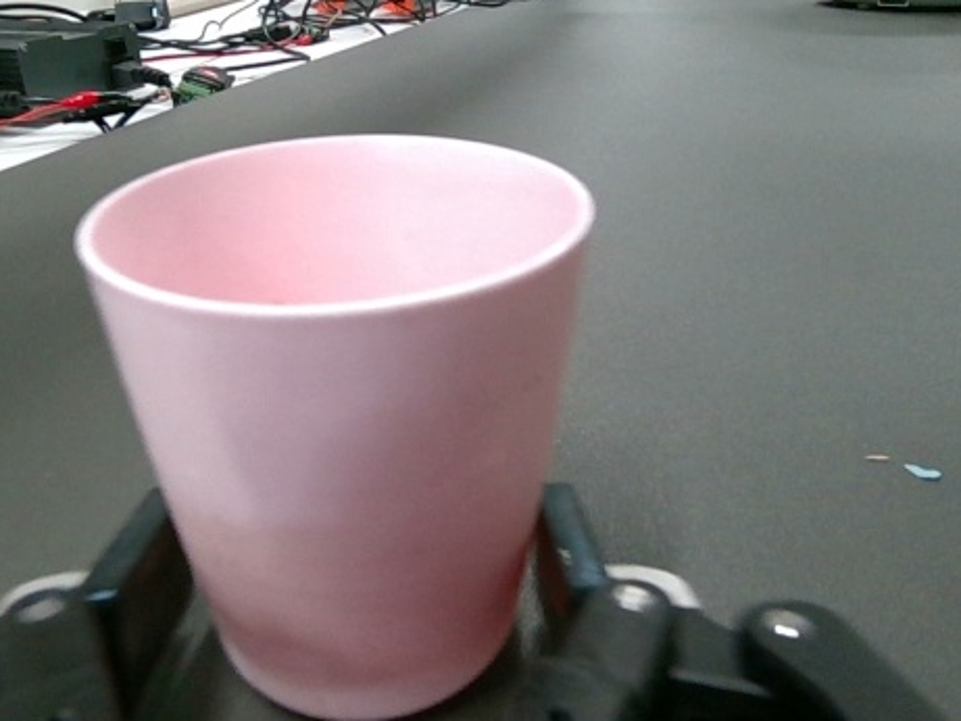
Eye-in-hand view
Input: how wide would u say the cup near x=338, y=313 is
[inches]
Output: I'd say 2.5in.
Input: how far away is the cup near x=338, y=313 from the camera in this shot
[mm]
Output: 91mm or so.
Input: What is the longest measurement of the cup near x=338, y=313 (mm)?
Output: It comes to about 98mm.
